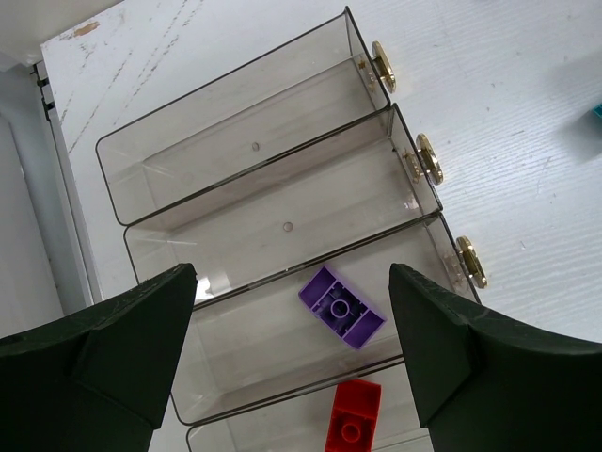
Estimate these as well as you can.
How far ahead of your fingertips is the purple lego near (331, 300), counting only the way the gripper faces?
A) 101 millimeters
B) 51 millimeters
B
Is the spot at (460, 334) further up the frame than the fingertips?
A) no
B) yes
A
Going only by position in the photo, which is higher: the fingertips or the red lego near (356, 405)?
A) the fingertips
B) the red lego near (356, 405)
A
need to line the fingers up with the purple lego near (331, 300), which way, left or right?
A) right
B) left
A
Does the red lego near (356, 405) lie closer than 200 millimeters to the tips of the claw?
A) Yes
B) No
A
